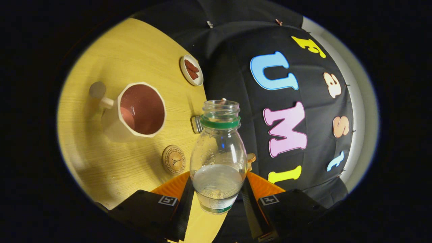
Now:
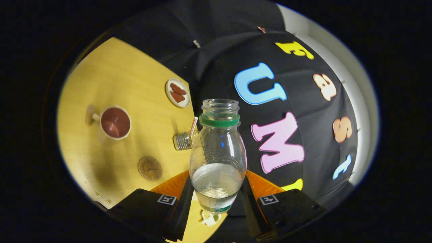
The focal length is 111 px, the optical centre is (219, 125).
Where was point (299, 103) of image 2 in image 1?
[308, 95]
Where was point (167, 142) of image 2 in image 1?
[185, 125]
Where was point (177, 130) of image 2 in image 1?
[193, 111]
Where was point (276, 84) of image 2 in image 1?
[290, 74]
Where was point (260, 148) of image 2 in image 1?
[270, 132]
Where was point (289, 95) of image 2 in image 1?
[300, 86]
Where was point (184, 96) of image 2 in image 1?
[197, 73]
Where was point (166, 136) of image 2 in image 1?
[183, 118]
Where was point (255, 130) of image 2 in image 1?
[267, 115]
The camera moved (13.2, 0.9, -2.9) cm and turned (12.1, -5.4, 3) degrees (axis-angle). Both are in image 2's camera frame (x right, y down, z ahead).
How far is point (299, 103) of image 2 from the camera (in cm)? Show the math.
Match in image 1: (308, 95)
Lens distortion: too large to triangulate
Depth ~ 53.8 cm
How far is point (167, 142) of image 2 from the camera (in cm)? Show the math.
Match in image 1: (185, 125)
Lens distortion: too large to triangulate
Depth ~ 41.2 cm
